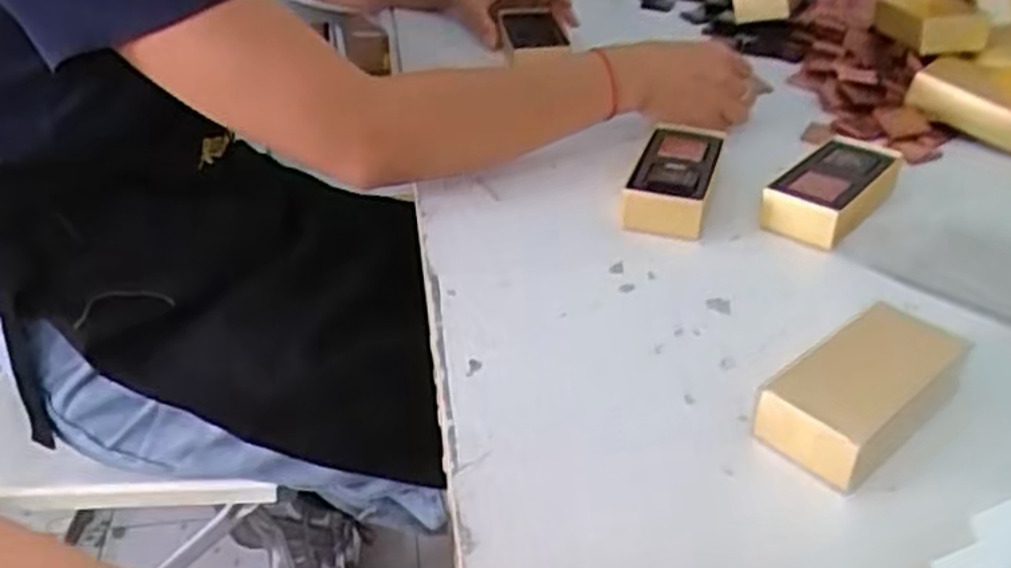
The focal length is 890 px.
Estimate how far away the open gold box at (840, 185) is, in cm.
64.5
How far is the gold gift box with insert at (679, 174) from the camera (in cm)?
64.6
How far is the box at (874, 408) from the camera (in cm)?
46.5
